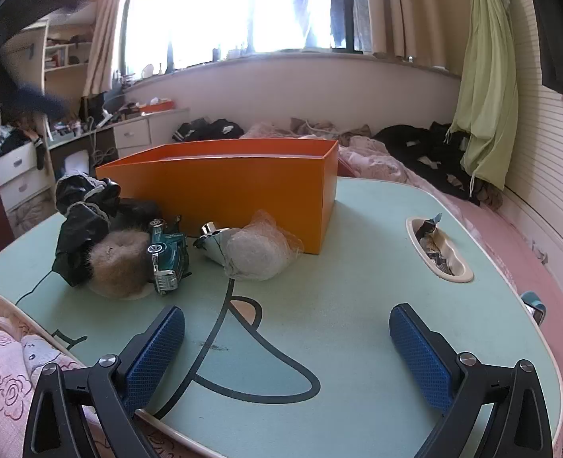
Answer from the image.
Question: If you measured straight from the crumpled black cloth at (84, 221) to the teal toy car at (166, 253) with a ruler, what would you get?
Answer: around 7.5 centimetres

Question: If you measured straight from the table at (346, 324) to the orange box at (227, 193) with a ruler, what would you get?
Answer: around 11.6 centimetres

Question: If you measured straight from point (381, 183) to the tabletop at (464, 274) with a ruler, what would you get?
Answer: around 21.8 centimetres

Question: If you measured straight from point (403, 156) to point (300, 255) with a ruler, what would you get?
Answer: around 109.6 centimetres

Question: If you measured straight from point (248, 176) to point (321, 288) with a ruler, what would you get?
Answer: around 8.6 centimetres

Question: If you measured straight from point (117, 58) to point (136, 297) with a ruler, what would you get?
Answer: around 228.8 centimetres

